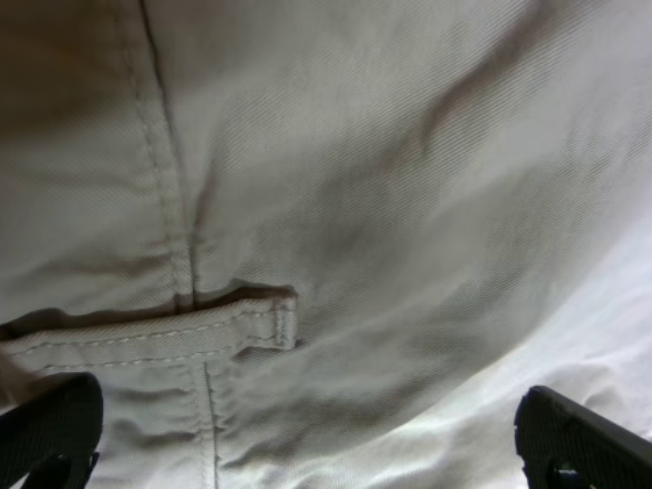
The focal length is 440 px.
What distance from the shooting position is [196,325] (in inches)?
3.44

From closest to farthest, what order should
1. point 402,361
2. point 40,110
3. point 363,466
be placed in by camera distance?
point 40,110, point 402,361, point 363,466

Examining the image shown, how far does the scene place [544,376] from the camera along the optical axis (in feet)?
0.488

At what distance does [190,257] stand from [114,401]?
4.2 centimetres

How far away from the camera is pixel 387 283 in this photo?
0.096 metres

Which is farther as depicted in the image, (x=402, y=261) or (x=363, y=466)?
(x=363, y=466)

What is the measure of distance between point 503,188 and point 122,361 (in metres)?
0.088

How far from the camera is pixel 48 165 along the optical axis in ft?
0.206

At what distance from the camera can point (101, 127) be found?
0.204ft

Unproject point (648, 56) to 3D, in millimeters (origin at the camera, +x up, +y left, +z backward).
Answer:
(38, -65, -90)

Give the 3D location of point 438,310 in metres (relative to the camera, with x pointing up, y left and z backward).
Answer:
(-0.016, -0.027, -0.108)

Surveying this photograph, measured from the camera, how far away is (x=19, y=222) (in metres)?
0.066

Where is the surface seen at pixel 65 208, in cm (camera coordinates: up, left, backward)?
(0.6, 4.0, -6.7)

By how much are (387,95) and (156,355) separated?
2.63 inches

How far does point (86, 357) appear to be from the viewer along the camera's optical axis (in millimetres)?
84

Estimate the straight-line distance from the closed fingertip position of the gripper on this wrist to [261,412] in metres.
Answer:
0.021

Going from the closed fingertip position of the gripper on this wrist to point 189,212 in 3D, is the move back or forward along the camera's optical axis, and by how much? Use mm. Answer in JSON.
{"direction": "back", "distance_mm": 20}

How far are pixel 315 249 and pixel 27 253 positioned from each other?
50 mm

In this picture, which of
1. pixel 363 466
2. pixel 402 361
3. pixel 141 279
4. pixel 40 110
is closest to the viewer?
pixel 40 110

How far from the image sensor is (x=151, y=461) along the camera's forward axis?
0.109m

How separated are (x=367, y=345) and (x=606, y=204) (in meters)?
0.068

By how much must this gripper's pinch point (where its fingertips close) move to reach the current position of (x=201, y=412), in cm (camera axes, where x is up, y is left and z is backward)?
(-0.6, 2.5, -0.8)

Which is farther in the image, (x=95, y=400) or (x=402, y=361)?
(x=402, y=361)

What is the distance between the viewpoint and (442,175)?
0.281ft

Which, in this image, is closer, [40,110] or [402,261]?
[40,110]

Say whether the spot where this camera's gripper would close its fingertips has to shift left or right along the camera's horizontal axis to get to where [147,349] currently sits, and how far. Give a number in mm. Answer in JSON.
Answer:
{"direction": "left", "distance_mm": 32}
